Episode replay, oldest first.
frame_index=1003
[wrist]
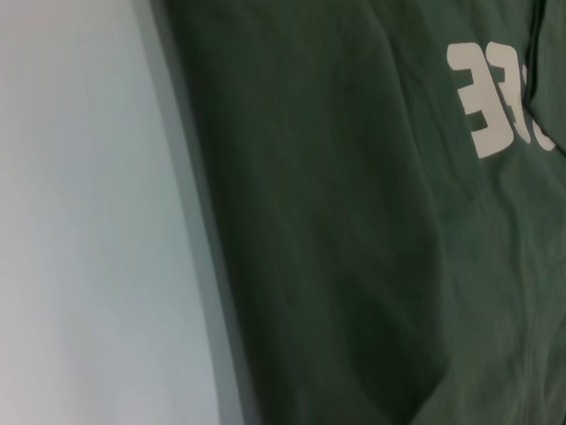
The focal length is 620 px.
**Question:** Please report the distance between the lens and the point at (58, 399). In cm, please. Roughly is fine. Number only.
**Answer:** 14

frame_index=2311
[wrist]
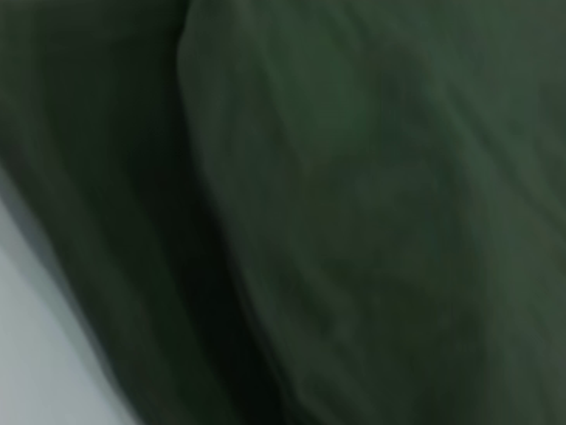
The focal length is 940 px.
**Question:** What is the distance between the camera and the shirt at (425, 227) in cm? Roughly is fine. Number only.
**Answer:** 27

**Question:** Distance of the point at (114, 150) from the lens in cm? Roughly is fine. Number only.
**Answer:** 25

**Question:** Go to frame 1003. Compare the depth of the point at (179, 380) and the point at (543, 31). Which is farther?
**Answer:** point at (543, 31)

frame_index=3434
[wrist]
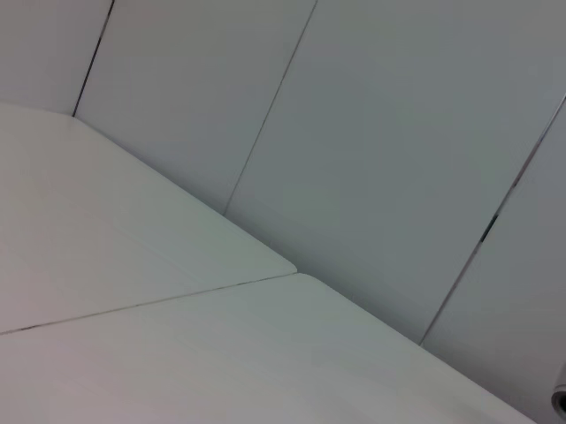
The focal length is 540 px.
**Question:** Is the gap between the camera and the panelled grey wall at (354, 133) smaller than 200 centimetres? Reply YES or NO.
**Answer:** YES

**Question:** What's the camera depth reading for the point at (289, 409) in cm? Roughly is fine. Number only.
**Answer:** 47

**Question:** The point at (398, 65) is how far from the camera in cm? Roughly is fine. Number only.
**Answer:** 79

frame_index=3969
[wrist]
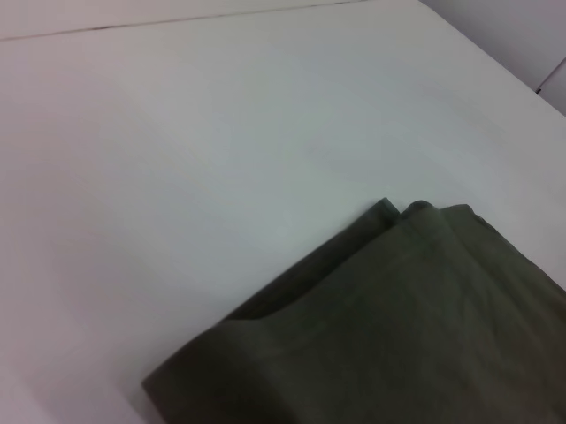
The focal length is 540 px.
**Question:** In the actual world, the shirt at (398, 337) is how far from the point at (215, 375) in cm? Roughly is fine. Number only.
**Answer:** 9

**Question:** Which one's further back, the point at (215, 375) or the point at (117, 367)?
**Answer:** point at (117, 367)

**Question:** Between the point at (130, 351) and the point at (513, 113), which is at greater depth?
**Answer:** point at (513, 113)

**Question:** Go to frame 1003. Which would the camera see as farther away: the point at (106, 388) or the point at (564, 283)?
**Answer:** point at (564, 283)

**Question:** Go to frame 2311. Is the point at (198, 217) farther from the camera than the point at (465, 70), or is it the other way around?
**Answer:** point at (465, 70)

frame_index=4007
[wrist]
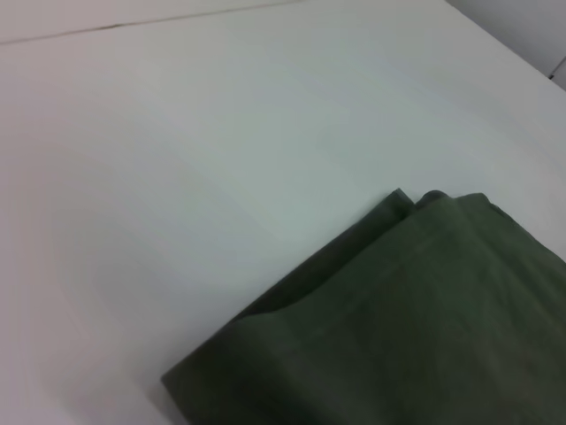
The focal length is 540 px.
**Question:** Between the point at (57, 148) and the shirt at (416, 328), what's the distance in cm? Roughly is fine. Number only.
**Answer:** 20

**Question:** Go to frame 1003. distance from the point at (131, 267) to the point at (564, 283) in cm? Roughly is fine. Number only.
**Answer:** 26

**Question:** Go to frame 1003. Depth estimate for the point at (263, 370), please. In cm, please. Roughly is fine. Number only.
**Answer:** 19

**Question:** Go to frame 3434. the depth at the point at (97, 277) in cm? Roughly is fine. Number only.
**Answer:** 54

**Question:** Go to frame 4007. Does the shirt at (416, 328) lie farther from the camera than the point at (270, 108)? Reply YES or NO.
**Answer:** NO

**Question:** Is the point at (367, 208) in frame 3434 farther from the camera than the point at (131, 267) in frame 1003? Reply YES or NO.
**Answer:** YES

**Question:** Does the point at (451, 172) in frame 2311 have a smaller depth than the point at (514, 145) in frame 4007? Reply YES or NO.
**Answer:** YES

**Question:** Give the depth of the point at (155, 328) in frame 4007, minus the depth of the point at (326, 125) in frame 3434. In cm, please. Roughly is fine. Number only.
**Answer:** -62

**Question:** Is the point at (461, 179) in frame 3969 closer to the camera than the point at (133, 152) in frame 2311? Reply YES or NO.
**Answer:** NO

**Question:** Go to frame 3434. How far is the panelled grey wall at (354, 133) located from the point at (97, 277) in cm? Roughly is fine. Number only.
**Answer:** 45

